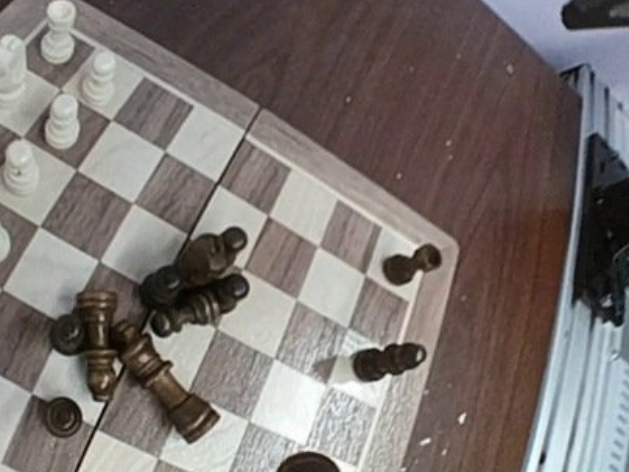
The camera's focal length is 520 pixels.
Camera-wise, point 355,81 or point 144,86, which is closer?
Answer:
Point 144,86
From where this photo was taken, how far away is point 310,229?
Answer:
Around 26.0 centimeters
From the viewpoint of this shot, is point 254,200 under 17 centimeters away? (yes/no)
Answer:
No
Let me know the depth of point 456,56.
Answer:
Around 41.6 centimeters
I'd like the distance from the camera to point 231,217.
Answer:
Around 24.1 centimeters
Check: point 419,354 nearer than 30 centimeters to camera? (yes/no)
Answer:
Yes
